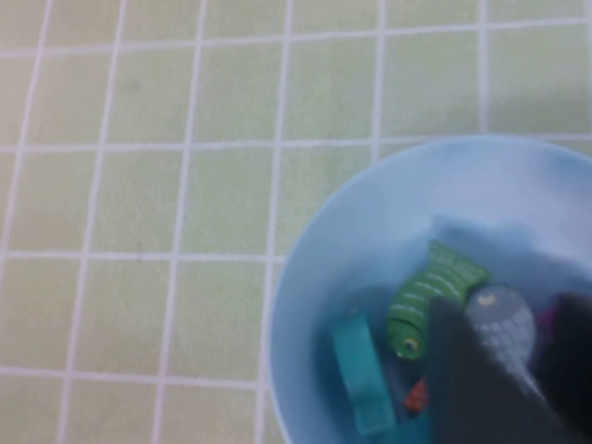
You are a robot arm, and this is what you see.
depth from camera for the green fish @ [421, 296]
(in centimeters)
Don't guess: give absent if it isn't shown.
19.4 centimetres

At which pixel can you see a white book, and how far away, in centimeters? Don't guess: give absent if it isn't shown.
absent

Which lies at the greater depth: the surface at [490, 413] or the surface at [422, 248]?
the surface at [422, 248]

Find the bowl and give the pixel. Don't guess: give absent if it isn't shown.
[351, 213]

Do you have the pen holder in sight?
no

